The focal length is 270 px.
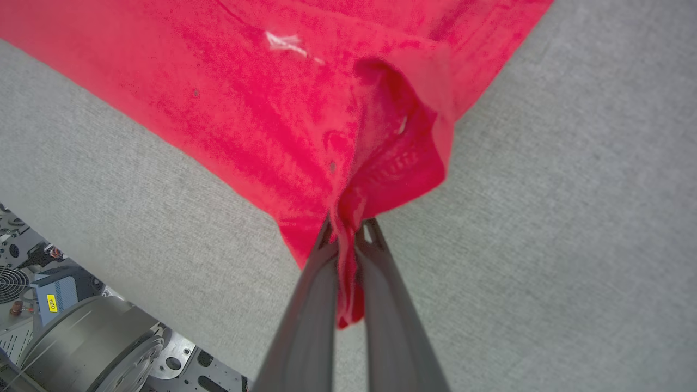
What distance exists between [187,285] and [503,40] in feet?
0.688

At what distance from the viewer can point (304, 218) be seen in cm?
13.1

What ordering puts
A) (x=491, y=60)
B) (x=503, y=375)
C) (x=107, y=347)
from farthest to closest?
(x=107, y=347)
(x=503, y=375)
(x=491, y=60)

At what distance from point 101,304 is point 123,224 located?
0.309 metres

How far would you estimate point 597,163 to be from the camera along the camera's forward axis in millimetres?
117

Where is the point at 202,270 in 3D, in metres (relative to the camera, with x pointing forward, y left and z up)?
(0.154, 0.084, -0.046)

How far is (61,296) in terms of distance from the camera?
41.7 centimetres

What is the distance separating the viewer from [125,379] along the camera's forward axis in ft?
1.083

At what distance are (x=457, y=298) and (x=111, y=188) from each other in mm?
204

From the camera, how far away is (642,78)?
0.361ft

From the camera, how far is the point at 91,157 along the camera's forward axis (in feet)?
0.496

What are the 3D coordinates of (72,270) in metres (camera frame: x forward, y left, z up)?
(0.431, 0.468, -0.134)

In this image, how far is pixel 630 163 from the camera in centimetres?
11.5

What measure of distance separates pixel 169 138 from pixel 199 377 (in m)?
0.482

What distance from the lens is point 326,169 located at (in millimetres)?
126

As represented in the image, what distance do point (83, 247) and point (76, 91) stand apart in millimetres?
101

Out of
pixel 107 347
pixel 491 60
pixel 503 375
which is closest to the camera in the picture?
pixel 491 60

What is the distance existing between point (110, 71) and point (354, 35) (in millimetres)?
130

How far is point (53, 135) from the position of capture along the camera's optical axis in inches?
6.01

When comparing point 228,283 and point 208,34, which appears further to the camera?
point 228,283

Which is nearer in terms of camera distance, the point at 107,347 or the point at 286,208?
the point at 286,208

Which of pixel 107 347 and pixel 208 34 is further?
pixel 107 347

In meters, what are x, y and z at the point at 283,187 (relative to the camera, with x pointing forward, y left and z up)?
(0.131, 0.031, 0.003)
